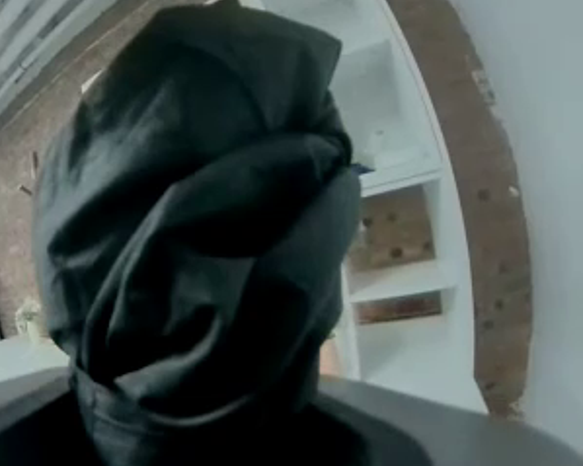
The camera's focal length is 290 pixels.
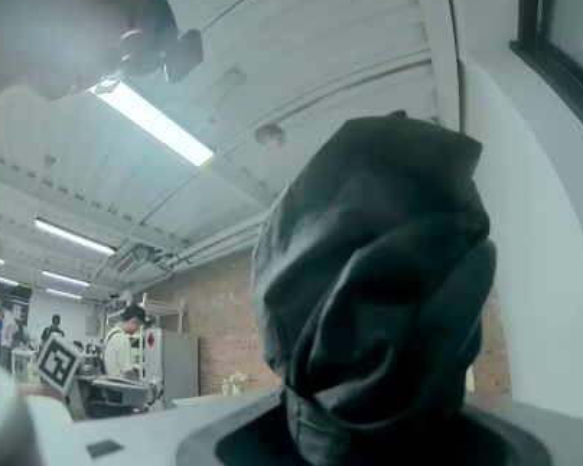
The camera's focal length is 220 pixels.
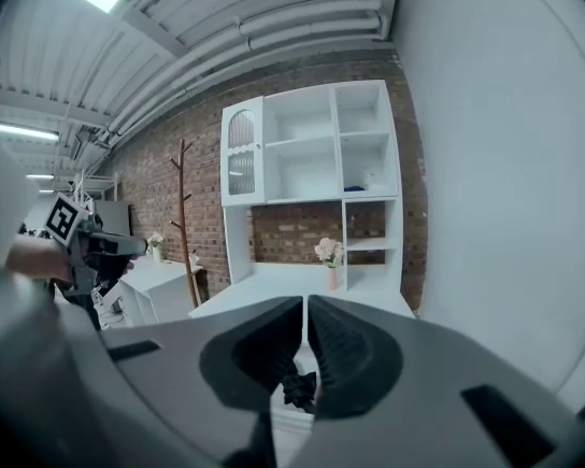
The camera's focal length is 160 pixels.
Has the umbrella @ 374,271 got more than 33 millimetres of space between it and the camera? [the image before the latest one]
yes
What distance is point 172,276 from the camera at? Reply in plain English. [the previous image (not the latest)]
It's about 4064 millimetres away.
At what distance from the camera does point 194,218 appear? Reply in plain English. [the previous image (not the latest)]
Its depth is about 3037 millimetres.
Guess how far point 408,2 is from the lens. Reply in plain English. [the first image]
Looks like 896 millimetres.
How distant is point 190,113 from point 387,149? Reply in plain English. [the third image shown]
The distance is about 1899 millimetres.
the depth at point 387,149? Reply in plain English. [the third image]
It's 699 millimetres away.
